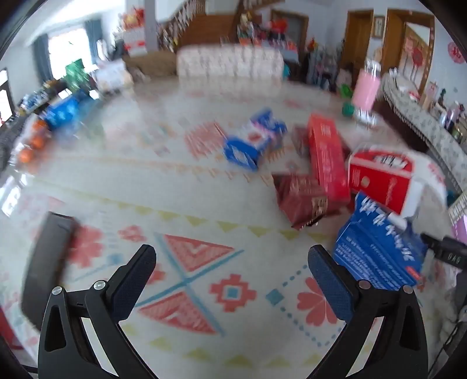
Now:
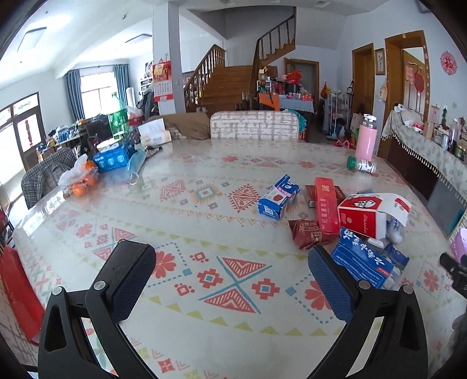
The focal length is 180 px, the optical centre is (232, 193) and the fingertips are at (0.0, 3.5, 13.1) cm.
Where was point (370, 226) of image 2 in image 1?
[397, 198]
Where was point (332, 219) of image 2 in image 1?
[338, 178]
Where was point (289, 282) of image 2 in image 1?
[271, 281]
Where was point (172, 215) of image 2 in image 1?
[108, 169]
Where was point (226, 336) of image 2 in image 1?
[173, 369]
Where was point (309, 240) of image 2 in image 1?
[308, 211]
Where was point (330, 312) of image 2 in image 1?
[333, 328]
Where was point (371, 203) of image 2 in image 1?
[401, 160]
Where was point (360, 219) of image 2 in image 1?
[383, 184]
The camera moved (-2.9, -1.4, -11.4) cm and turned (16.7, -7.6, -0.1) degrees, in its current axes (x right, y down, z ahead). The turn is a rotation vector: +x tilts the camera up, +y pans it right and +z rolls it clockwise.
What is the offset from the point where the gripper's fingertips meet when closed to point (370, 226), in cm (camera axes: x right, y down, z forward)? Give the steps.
Same point in image 1: (397, 198)
Lens distortion: too large to triangulate
Depth ≈ 20.8 cm
Right of the camera ≈ 20.8 cm
Down from the camera ≈ 5.0 cm
Offset = (right, down, depth) - fingertips = (20.8, 5.0, 20.8) - (0.0, 3.5, 13.1) = (20.8, 1.5, 7.7) cm
Would closing now pinch that exact spot? no
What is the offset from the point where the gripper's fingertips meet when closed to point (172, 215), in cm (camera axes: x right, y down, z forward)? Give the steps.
Same point in image 1: (108, 169)
Lens distortion: too large to triangulate
Depth ≈ 35.5 cm
Right of the camera ≈ -12.4 cm
Down from the camera ≈ 4.5 cm
Offset = (right, down, depth) - fingertips = (-12.4, 4.5, 35.5) - (0.0, 3.5, 13.1) = (-12.4, 1.0, 22.4) cm
Would closing now pinch that exact spot? no
